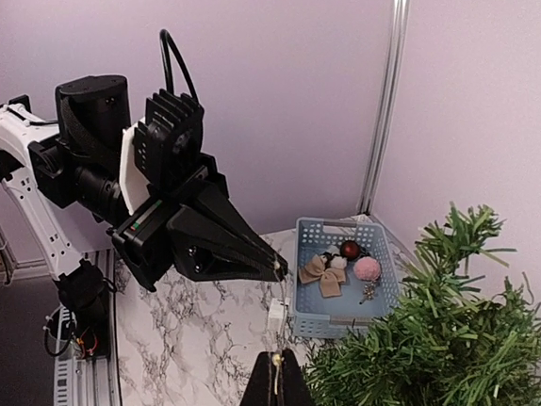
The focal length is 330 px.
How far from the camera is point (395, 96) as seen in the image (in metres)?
0.79

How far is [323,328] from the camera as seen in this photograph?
54.5 centimetres

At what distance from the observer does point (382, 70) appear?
0.77m

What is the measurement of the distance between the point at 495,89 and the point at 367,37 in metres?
0.34

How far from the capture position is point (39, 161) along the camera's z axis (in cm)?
26.8

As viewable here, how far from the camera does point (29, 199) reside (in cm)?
41.5

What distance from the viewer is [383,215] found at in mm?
919

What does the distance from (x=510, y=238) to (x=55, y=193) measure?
28.91 inches

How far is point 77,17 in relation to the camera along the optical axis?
465mm

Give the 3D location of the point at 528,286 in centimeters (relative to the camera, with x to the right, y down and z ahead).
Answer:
(50.2, 16.5, 48.0)

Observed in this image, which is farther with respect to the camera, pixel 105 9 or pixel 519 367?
pixel 105 9

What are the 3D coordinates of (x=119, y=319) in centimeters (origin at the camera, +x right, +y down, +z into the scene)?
(-30.4, 23.5, 57.7)

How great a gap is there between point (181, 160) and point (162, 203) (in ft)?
0.14

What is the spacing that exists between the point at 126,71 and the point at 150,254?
1.661ft

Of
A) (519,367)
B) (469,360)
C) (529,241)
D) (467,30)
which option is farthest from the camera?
(467,30)

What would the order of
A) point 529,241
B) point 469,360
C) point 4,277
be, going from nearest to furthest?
point 469,360, point 529,241, point 4,277

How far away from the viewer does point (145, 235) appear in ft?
0.64

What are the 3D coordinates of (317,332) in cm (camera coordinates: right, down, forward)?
(8.5, 23.5, 55.7)

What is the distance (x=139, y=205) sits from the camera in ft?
0.69

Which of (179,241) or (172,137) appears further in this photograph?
(179,241)

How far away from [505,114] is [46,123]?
74.4cm

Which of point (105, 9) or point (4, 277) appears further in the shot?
point (4, 277)

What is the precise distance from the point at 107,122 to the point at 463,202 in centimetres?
69.0
